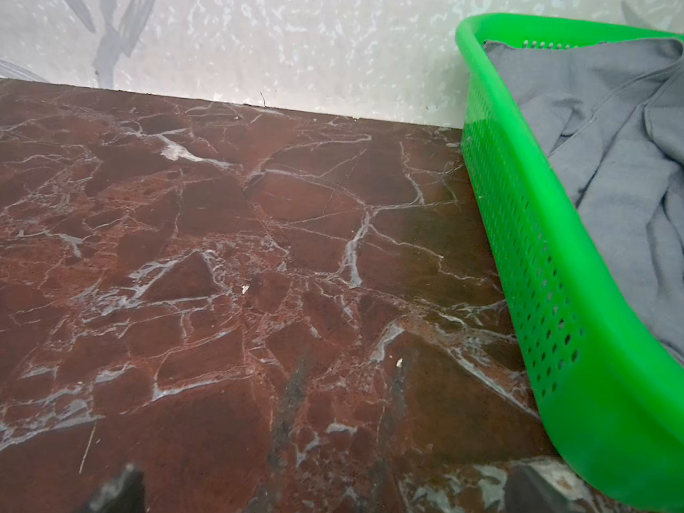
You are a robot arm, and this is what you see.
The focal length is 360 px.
After mirroring the image left-to-right, is the grey cloth @ [638, 113] on the right or left side?

Left.

Suppose the right side of the image were blacked out. Would the part of the grey cloth @ [638, 113] be hidden?

Yes.

